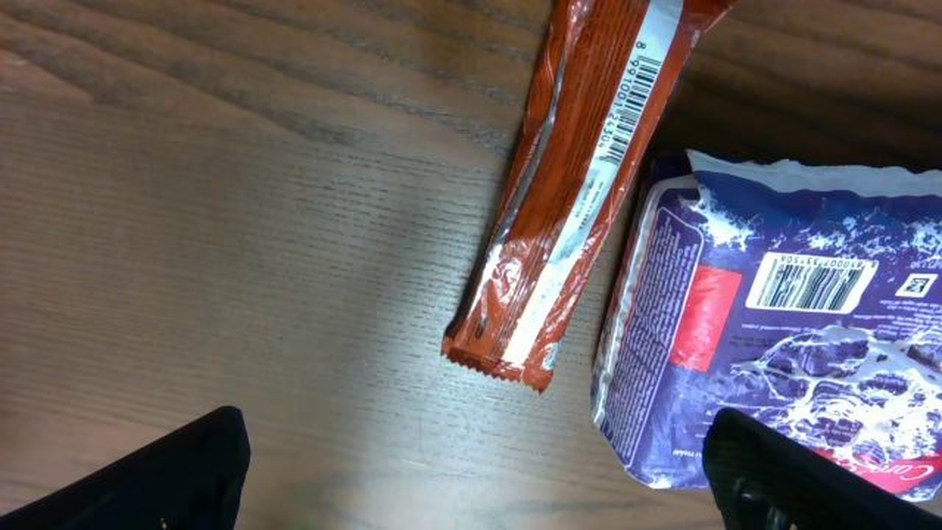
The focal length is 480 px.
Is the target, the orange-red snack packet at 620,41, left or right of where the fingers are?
Right
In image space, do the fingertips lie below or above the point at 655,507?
Above
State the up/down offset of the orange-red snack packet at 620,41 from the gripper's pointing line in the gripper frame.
7.0 cm up
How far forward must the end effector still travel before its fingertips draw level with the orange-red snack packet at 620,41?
7.9 cm
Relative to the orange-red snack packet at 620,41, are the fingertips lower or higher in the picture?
Lower
